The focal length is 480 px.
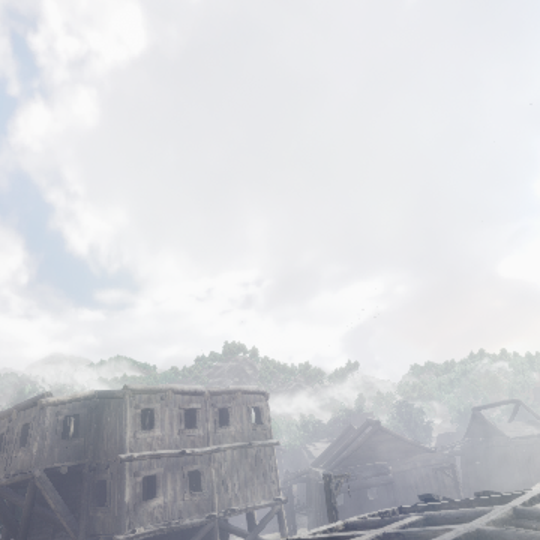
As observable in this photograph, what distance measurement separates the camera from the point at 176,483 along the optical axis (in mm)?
22799

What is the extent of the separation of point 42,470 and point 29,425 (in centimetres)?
252

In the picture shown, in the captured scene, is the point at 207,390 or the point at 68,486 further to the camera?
the point at 207,390

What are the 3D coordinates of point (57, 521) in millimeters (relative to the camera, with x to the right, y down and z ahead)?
(-8450, 10309, 22061)

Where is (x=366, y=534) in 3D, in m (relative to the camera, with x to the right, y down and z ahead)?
(2.15, 5.57, 10.38)

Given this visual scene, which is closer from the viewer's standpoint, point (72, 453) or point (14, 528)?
point (72, 453)

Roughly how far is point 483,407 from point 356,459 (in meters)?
18.2

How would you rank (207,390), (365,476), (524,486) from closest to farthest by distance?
(207,390) → (365,476) → (524,486)

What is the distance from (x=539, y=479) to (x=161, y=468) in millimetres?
33462

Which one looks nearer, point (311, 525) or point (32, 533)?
point (32, 533)

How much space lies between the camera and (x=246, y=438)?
87.4 ft

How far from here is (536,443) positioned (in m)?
40.3

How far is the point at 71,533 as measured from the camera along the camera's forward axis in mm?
21451

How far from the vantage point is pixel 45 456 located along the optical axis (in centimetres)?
2168

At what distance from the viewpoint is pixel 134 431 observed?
877 inches

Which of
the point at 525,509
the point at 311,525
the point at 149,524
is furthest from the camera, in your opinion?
the point at 311,525

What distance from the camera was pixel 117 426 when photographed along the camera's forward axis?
22.2m

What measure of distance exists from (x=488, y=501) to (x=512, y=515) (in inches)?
119

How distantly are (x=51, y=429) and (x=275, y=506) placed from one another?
1188 centimetres

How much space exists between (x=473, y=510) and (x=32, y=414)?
1884 cm

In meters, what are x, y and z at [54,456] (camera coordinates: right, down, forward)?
(-8.61, 7.67, 21.92)

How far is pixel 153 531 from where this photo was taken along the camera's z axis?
69.5 feet

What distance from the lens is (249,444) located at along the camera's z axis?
2632 cm
